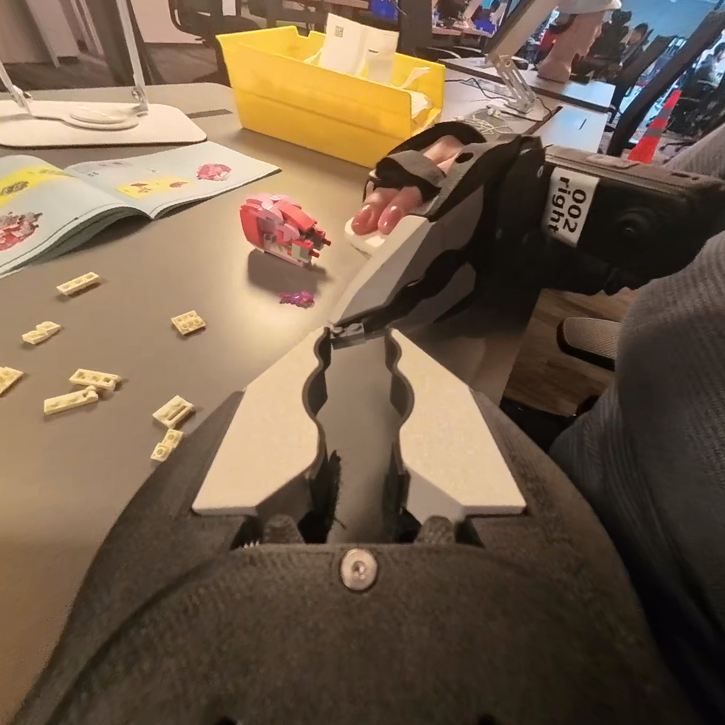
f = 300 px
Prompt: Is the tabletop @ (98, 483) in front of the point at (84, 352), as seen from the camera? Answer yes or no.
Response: yes

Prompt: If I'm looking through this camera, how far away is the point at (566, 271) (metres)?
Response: 0.278

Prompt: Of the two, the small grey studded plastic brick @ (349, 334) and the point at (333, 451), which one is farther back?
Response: point at (333, 451)

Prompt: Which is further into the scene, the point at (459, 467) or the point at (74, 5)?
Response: point at (74, 5)

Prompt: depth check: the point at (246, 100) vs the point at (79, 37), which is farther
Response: point at (79, 37)

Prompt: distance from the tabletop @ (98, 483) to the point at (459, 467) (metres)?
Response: 0.169

